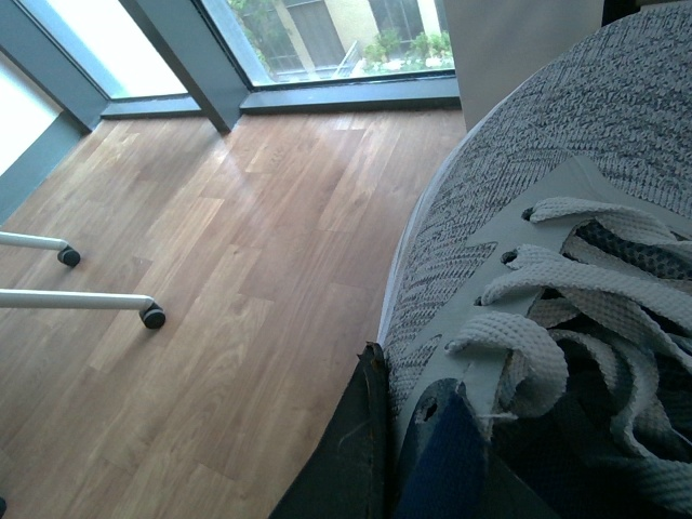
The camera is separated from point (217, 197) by 123.5 cm.
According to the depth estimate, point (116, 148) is 169.4 cm from the camera.
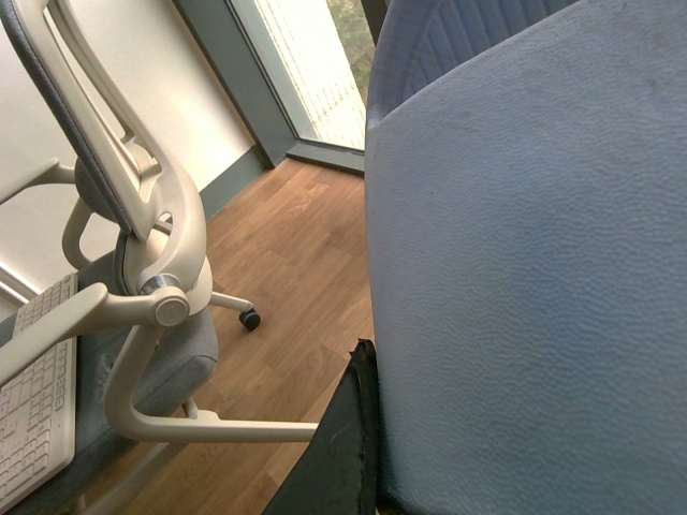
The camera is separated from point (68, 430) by 52.0 cm.
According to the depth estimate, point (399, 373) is 7.6 cm from the camera.
